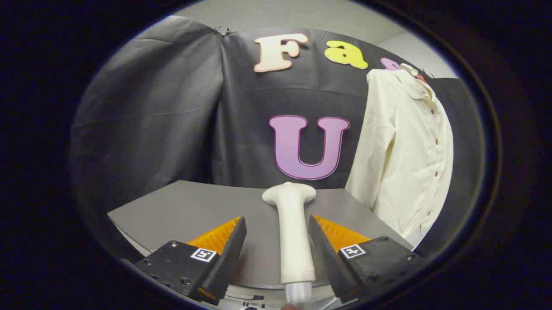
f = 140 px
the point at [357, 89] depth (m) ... 0.481
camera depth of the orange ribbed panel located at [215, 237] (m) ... 0.094
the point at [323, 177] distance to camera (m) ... 0.549
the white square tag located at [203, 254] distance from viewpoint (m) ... 0.059
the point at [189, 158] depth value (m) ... 0.410
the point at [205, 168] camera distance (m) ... 0.495
